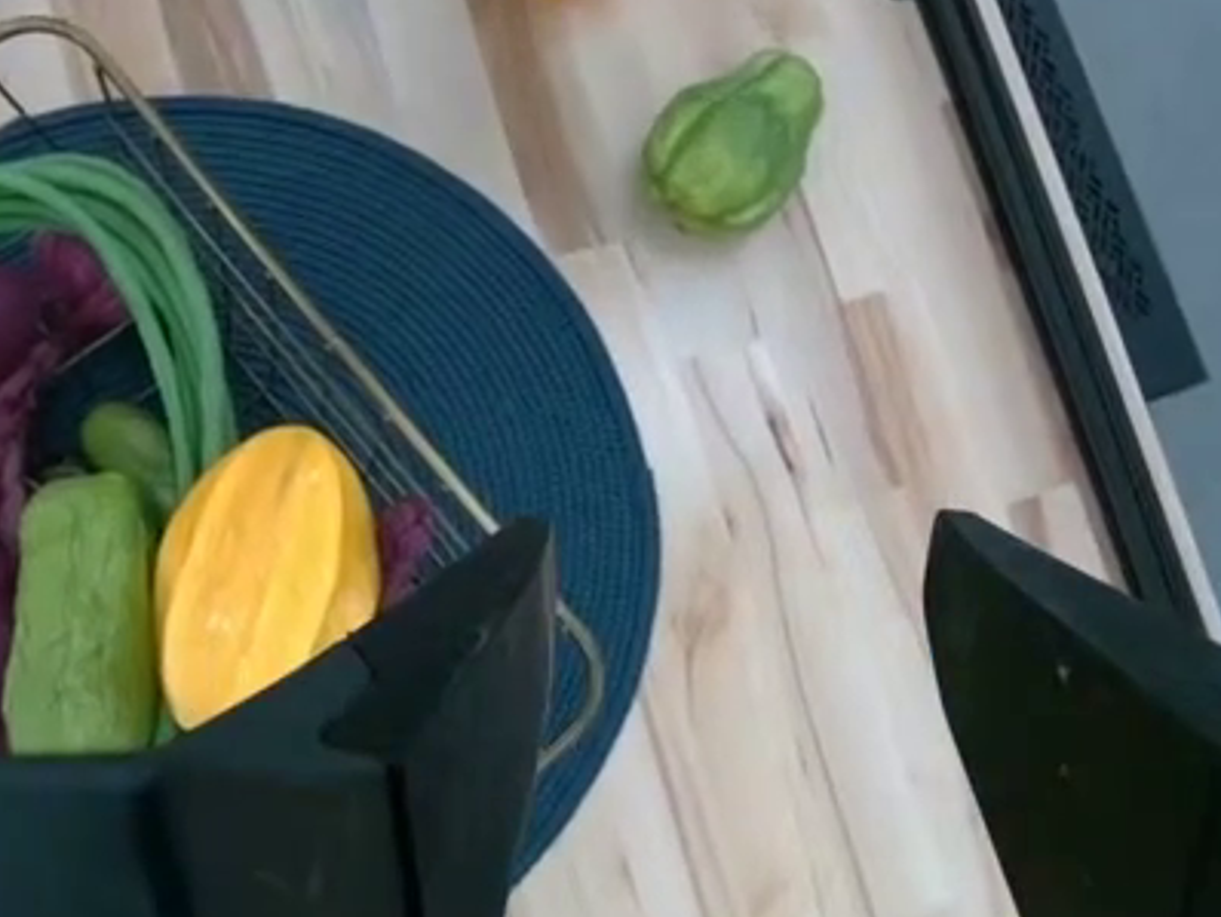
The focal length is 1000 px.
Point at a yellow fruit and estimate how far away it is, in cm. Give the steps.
Location: (271, 578)
Edge pixels: (159, 629), (364, 493)
Apparent size = √((364 - 159)² + (629 - 493)²) = 246 px
True size ≈ 7.4 cm
Depth = focal length · true size / apparent size = 1000 · 7.4 / 246 = 30.1 cm
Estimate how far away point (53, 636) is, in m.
0.30
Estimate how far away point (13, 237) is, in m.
0.36
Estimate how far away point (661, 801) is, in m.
0.43
